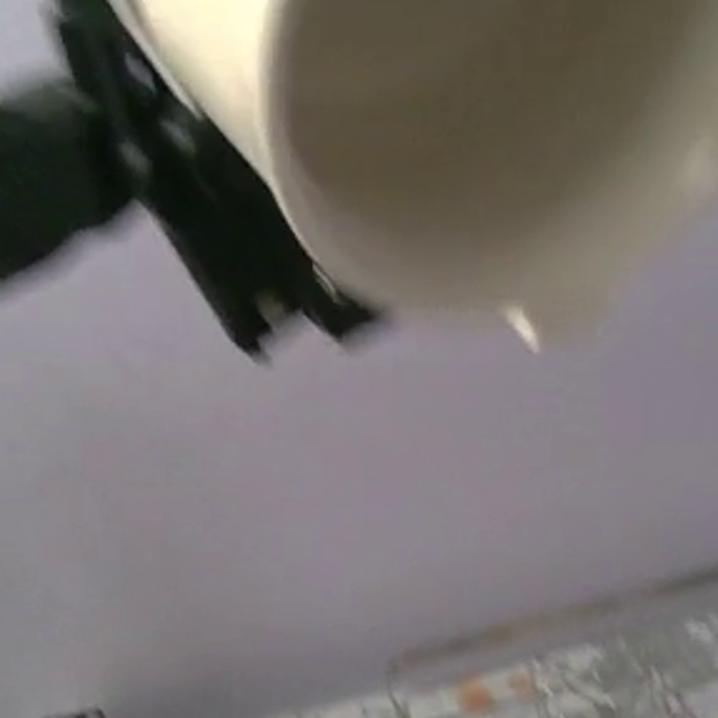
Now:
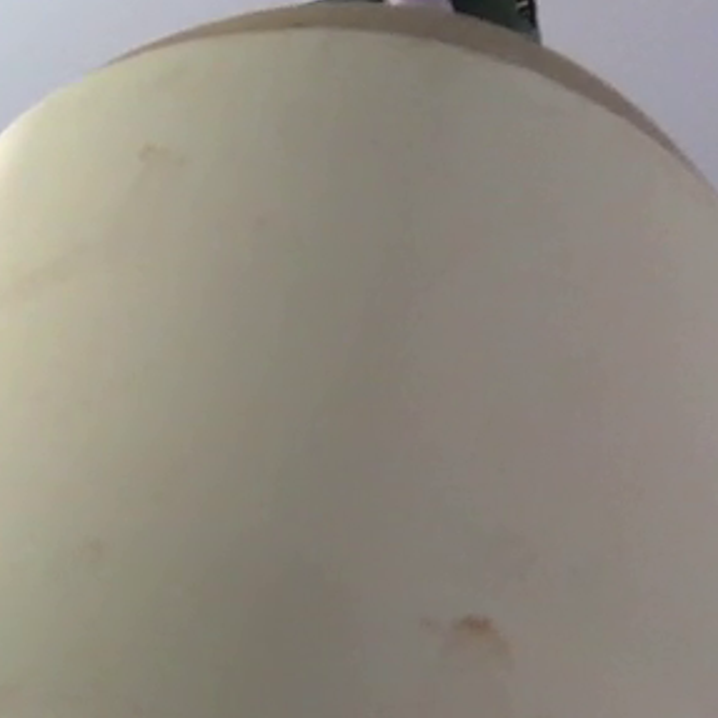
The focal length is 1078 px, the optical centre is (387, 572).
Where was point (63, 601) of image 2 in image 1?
moved
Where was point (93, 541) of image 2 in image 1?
moved
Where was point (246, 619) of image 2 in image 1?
moved
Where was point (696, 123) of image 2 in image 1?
hidden
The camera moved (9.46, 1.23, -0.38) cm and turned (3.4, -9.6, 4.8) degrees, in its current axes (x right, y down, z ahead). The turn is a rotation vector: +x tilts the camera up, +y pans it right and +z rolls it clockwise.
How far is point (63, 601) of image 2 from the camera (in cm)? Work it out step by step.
Match in image 1: it moved, so can't triangulate
Estimated depth: about 6.6 cm
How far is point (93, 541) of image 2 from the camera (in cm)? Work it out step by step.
Match in image 1: it moved, so can't triangulate
Estimated depth: about 6.8 cm
